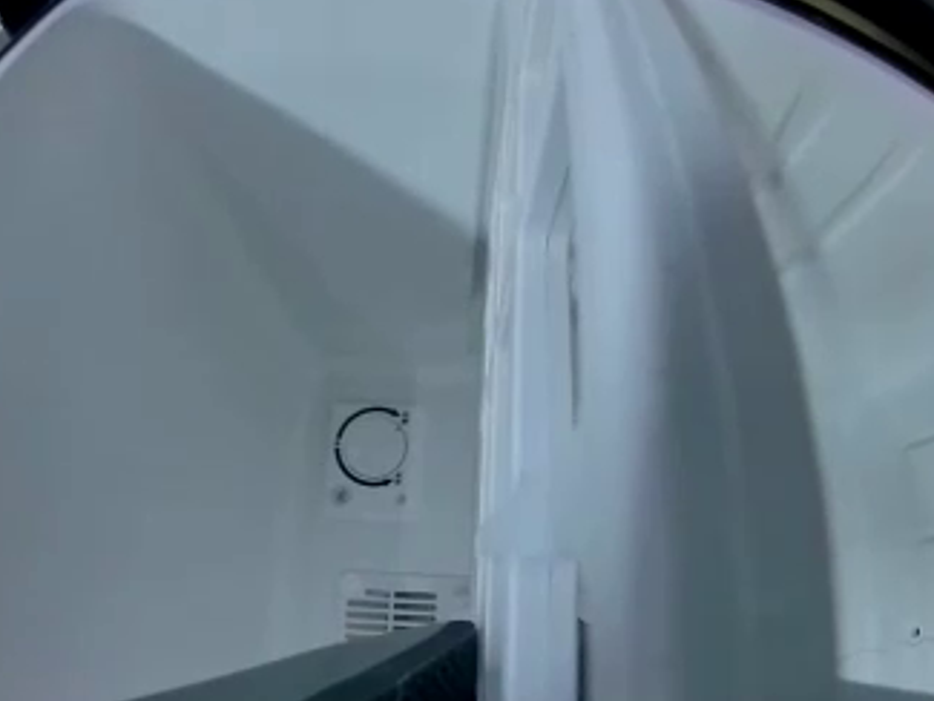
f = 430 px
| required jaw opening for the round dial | 4 centimeters |
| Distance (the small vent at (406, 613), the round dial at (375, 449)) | 8 centimeters |
